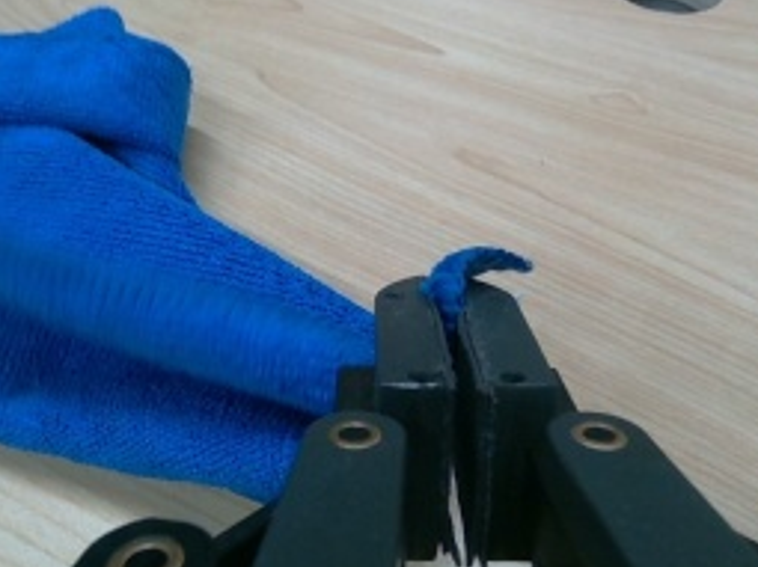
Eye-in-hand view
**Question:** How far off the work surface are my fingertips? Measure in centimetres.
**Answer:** Approximately 5.5 centimetres.

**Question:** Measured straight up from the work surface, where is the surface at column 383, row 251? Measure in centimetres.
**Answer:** Approximately 0.0 centimetres.

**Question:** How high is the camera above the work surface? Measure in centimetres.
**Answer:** Approximately 14.8 centimetres.

